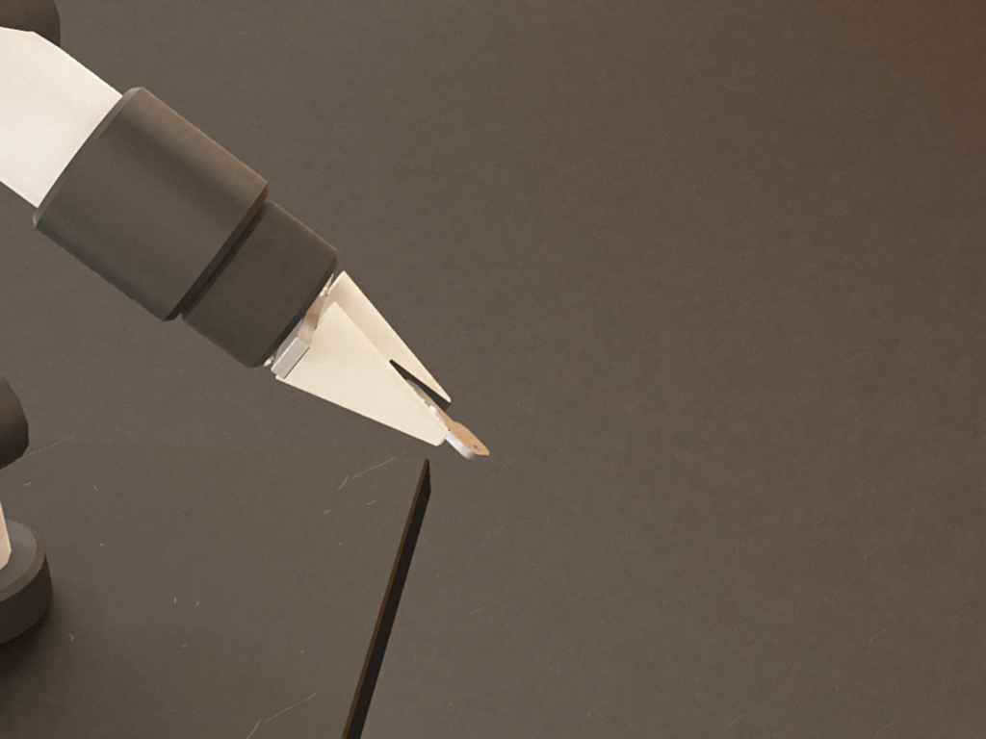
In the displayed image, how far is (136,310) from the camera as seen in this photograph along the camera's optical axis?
272.4 centimetres

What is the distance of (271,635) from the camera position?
0.967 m

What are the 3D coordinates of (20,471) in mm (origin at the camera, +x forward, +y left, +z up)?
(1113, 299, -64)

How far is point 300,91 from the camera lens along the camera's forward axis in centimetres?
345.0

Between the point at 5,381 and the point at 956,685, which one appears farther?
the point at 956,685

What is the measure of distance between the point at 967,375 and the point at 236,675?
1744 millimetres

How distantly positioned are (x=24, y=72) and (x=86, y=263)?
7.1 centimetres

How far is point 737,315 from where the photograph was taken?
2646mm

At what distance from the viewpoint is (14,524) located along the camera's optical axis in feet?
3.295

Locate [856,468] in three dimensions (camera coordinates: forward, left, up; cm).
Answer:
(229.6, -47.5, -12.9)

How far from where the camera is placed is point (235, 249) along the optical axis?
628mm

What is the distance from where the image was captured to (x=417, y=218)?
295.9 cm

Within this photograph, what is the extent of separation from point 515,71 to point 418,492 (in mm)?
2513

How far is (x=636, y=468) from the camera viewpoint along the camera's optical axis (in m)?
2.313

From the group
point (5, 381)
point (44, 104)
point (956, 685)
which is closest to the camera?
point (44, 104)

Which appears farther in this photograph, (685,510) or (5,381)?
(685,510)

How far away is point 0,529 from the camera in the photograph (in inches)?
37.95

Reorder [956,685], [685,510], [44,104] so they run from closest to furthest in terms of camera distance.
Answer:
1. [44,104]
2. [956,685]
3. [685,510]

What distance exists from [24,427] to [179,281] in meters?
0.352

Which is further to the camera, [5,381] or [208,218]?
[5,381]

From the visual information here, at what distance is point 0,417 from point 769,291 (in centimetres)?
191.1

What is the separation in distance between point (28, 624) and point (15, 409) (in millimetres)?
125

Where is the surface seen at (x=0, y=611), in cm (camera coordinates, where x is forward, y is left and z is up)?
(95.4, 26.7, -13.1)
